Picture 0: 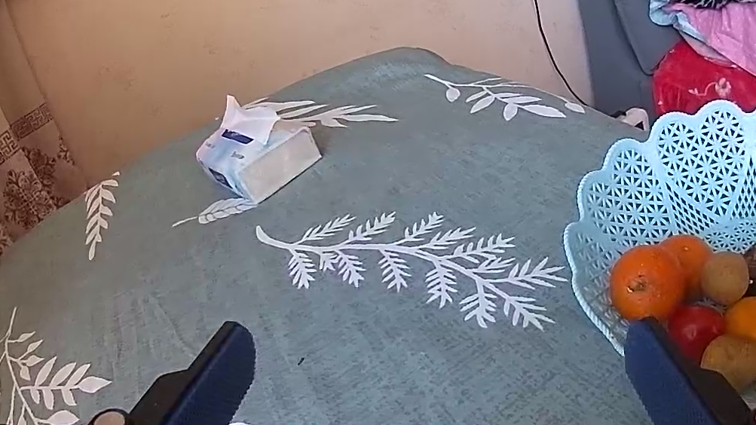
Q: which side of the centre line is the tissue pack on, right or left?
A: left
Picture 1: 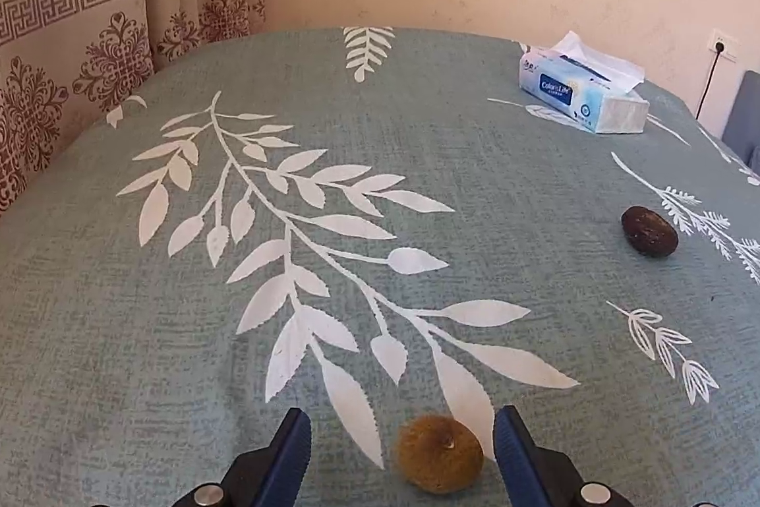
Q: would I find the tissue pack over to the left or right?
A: right
